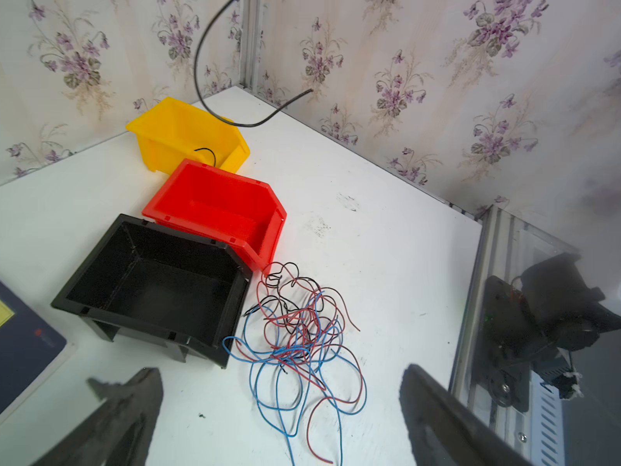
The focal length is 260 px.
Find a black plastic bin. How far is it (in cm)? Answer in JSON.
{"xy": [158, 287], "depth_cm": 35.8}
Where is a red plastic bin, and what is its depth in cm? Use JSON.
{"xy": [210, 202], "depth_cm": 45.0}
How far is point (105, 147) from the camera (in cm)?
50.1
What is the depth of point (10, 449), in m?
0.245
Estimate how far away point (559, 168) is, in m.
0.525
